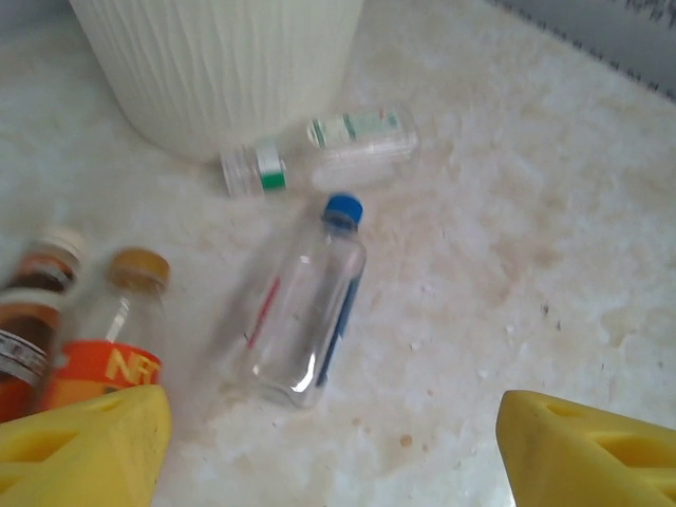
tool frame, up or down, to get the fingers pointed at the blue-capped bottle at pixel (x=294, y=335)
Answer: Down.
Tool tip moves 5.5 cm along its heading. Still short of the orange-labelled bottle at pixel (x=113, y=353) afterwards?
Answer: Yep.
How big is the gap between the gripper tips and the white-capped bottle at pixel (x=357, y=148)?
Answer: 27.6 cm.
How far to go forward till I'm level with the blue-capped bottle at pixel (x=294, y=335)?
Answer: 18.2 cm.
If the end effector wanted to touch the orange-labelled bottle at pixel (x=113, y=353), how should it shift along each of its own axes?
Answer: Left: 12.5 cm, down: 8.0 cm, forward: 11.6 cm.
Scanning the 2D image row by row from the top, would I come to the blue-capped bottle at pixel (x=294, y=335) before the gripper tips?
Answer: Yep.
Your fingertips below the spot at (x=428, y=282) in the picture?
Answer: Yep.
